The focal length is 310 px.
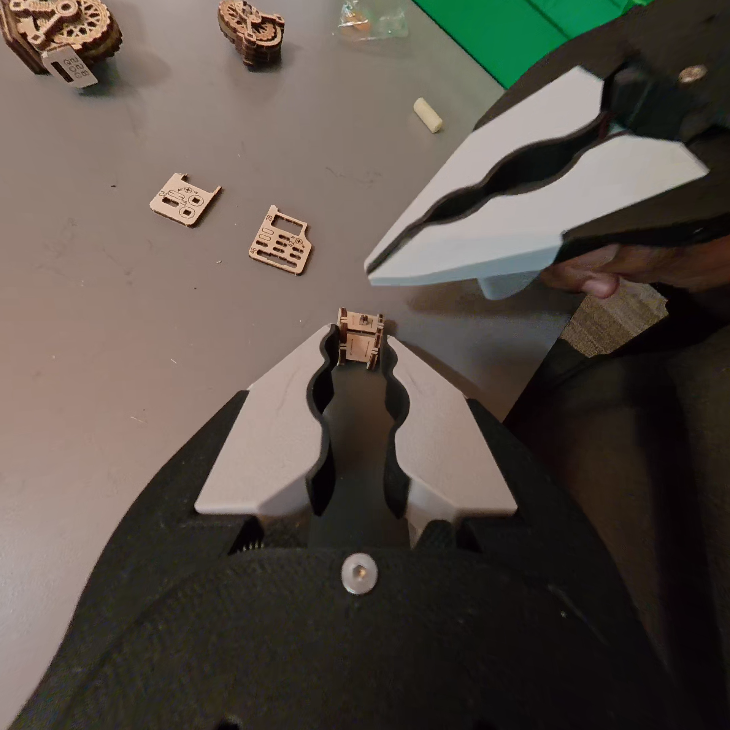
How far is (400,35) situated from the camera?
0.252 m

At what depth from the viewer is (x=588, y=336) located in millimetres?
1303

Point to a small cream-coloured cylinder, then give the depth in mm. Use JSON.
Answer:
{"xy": [427, 114], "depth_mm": 231}

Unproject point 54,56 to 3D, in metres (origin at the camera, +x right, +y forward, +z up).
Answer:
(-0.148, 0.146, 0.148)

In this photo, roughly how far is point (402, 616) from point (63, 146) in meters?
0.238

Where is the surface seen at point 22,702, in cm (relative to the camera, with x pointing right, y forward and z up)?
(-10.2, 9.1, -10.0)

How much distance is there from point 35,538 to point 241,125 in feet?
0.739

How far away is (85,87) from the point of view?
16.6 cm

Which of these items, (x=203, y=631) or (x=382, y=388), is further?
(x=382, y=388)

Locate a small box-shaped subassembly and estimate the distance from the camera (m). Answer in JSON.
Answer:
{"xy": [360, 340], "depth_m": 0.148}

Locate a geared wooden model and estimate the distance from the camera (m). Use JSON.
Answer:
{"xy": [59, 35], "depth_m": 0.151}

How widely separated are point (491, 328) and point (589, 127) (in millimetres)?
104

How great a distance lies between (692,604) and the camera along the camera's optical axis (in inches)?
4.15

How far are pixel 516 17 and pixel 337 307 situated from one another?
1.005ft

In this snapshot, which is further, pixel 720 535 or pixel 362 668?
pixel 720 535

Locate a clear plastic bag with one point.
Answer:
(371,21)

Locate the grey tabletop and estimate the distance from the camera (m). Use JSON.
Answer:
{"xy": [118, 355], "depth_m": 0.129}

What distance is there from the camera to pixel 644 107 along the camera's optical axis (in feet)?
0.344

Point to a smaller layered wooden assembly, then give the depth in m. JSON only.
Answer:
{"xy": [253, 33], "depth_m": 0.197}

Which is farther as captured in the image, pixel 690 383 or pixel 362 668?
pixel 690 383

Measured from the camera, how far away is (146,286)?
14.1 cm

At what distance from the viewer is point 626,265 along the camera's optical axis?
0.439 ft

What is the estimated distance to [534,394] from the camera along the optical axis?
19.4 cm
